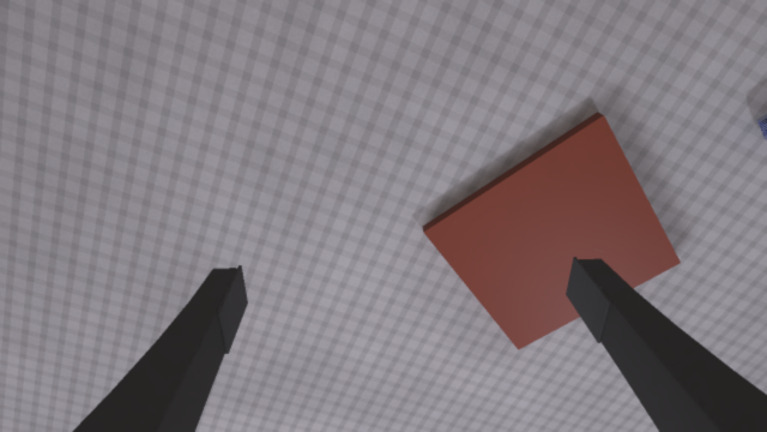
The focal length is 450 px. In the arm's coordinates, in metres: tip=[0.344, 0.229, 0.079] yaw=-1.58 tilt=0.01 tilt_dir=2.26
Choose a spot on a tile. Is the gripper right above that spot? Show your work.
Tile: pixel (550, 226)
Going straight down, the gripper lands at: (393, 165)
Offset right in the picture ≈ 0.075 m
Offset up in the picture ≈ -0.029 m
Picture right, in the arm's axes = (cos(yaw), sin(yaw)) = (cos(-1.58), sin(-1.58)) = (-0.009, -1.000)
Picture up, in the arm's axes = (-sin(yaw), cos(yaw)) = (1.000, -0.009)
Move = offset right × picture right + offset up × picture up = 0.075 × (-0.009, -1.000) + (-0.029) × (1.000, -0.009) = (-0.030, -0.075) m
Goal = tip + move = (0.344, 0.229) + (-0.030, -0.075) = (0.314, 0.154) m
Length of the move = √((-0.030)² + (-0.075)²) = 0.081 m
Lined up (within 0.02 m)? 0.081 ≥ 0.02, so no
